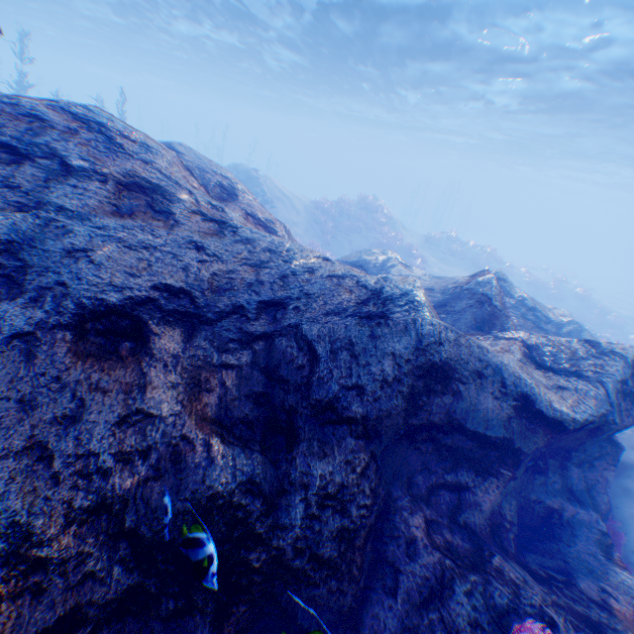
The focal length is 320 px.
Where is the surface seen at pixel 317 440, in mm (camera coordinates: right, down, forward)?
(5, 1312, 3373)

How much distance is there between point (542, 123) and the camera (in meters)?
25.7

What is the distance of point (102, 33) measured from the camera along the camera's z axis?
29.6 m

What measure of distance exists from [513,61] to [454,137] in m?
25.1

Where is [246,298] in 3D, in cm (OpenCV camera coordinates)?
(-88, -23, 395)

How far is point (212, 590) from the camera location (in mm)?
2617

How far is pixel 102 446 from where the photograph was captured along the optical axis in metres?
2.55

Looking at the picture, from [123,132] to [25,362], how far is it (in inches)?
138

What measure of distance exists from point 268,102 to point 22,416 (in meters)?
53.3

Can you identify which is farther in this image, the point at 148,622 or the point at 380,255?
the point at 380,255

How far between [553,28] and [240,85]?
35665 millimetres

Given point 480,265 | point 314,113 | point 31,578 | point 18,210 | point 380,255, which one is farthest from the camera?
point 314,113

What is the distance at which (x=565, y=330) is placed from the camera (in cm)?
882

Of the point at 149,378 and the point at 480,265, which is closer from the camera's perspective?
the point at 149,378

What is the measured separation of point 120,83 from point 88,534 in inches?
3393

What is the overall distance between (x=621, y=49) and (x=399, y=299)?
60.8ft

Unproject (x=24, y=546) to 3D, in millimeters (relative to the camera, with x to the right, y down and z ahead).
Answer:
(-1942, 1522, 2104)

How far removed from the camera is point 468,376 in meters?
4.31

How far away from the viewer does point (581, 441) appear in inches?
194

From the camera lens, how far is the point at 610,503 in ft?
19.8

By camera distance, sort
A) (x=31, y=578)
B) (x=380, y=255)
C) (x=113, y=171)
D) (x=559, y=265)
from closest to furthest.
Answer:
(x=31, y=578)
(x=113, y=171)
(x=380, y=255)
(x=559, y=265)

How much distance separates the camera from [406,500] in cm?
399

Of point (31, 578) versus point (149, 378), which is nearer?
point (31, 578)
